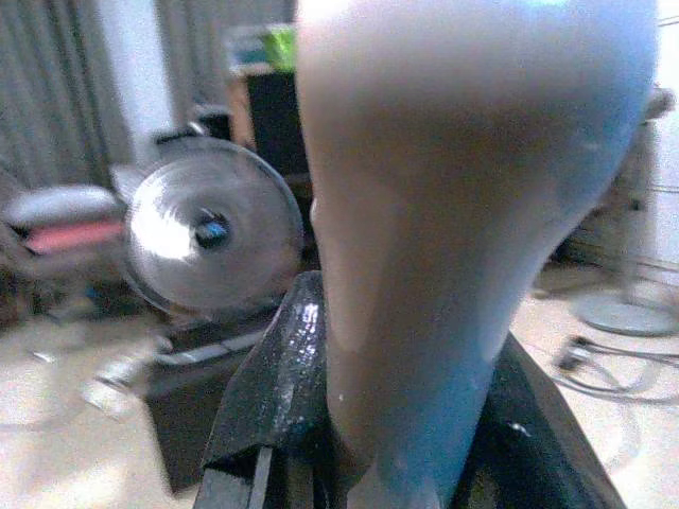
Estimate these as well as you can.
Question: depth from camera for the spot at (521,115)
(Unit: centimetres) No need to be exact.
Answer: 5 centimetres

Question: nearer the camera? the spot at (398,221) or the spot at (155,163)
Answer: the spot at (398,221)

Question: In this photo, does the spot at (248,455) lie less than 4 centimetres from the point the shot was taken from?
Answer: no

